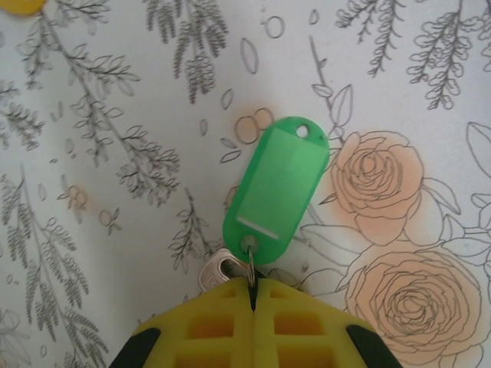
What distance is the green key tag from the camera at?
9.4cm
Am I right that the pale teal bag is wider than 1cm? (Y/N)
no pale teal bag in view
